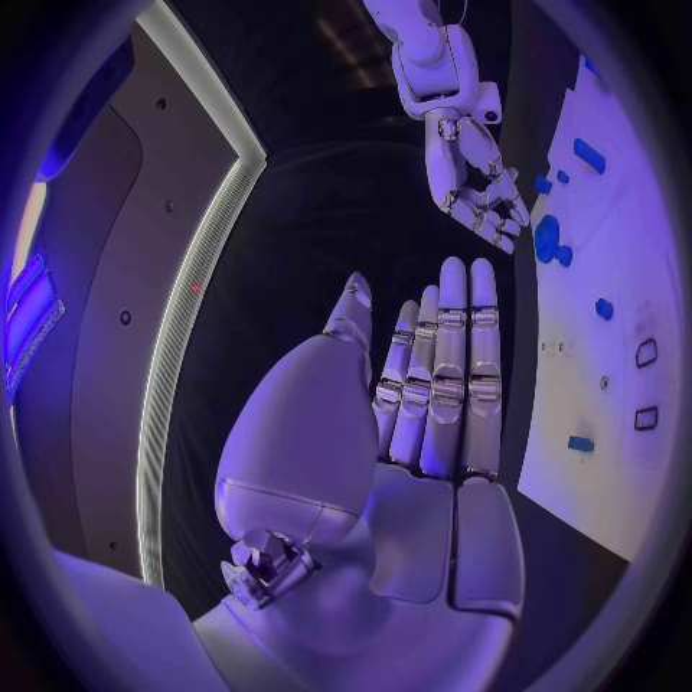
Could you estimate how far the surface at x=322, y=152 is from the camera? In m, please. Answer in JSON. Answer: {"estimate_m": 0.968}
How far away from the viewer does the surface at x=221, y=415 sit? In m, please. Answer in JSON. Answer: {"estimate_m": 0.797}
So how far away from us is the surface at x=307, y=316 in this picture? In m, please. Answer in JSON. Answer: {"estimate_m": 0.743}
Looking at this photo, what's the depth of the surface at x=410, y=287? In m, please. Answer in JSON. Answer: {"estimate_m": 0.629}
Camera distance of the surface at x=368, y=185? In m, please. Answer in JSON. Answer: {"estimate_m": 0.780}
